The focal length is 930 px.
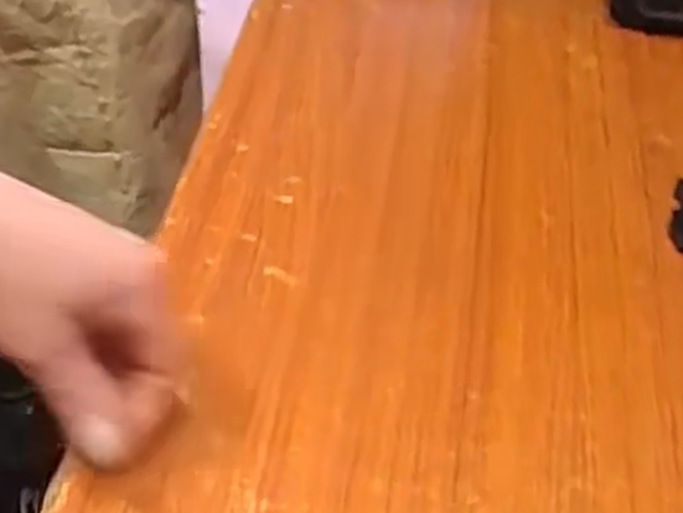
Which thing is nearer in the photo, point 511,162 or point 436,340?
point 436,340

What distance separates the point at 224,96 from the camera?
580mm

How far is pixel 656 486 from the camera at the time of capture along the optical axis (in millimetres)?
461

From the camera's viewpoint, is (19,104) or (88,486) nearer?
(88,486)

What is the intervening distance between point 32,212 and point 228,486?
0.157 metres

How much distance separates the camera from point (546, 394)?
48.9 cm

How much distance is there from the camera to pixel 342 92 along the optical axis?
0.622 meters

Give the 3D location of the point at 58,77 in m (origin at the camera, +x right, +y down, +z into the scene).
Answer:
(-0.230, -0.146, 0.752)

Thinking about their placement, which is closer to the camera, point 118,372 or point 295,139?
point 118,372

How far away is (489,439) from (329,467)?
85 mm

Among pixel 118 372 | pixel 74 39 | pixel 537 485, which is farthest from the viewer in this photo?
pixel 74 39

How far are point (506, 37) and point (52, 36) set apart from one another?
1.163 feet

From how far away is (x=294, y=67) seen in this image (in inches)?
24.50

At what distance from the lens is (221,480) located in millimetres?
438

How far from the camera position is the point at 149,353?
400 mm

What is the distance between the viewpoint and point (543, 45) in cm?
69.1

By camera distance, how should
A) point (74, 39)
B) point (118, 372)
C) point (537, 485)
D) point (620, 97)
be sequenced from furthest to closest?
point (74, 39) → point (620, 97) → point (537, 485) → point (118, 372)

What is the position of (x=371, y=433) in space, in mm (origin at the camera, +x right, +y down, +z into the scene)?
(15, 86, 462)

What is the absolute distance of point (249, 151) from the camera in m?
0.565

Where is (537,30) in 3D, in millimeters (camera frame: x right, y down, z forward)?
(151, -174, 706)

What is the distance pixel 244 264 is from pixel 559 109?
0.826ft

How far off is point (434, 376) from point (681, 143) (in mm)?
273

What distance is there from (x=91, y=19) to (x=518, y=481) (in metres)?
0.478
